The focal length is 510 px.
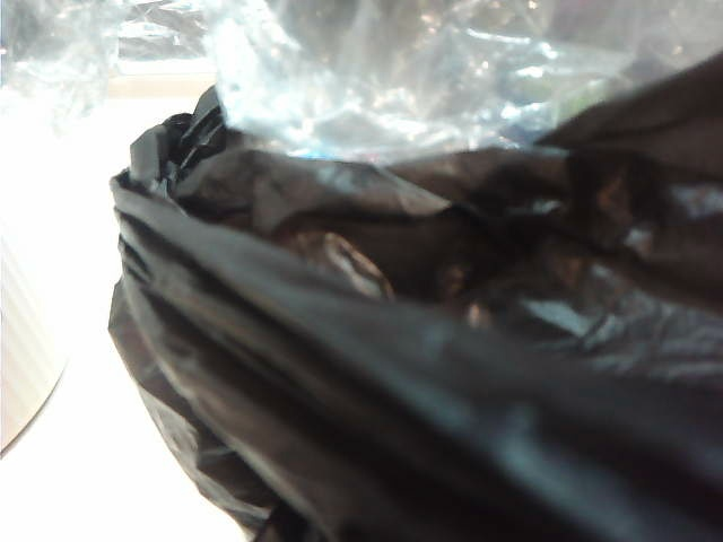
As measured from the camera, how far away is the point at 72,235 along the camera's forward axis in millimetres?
402

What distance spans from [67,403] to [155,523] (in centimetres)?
9.5

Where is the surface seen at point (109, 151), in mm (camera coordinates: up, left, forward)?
(121, 267, 531)

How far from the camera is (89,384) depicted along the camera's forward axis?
0.891 feet

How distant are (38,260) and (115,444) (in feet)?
0.359

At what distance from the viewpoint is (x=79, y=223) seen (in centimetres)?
41.6

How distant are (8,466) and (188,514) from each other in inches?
3.88

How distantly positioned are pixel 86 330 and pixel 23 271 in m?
0.063

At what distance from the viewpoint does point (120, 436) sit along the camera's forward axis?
0.794 ft

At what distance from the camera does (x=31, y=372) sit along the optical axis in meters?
0.256

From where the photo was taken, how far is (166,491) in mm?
216

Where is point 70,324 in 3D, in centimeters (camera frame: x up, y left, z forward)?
(-3.2, 17.2, 29.9)

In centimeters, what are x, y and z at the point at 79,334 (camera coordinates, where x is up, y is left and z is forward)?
(-3.9, 17.0, 30.4)

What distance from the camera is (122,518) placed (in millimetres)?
209

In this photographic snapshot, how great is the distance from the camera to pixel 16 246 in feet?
0.828

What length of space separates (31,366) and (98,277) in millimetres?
107

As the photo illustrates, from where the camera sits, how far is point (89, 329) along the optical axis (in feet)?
1.011
